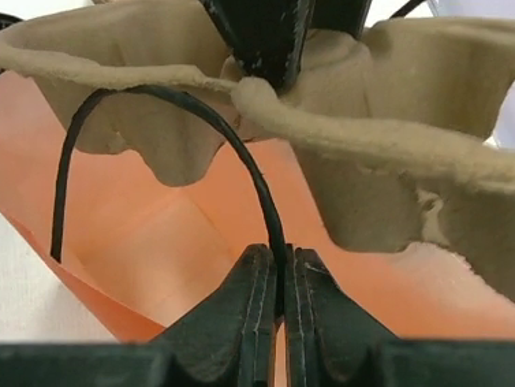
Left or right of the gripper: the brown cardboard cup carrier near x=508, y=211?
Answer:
Right.
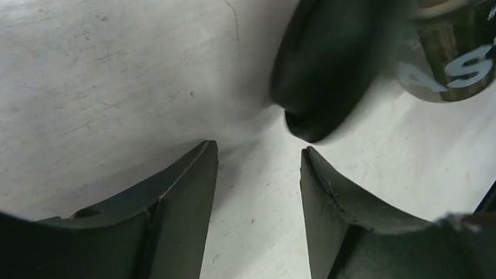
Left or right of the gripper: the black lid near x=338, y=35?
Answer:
Right.
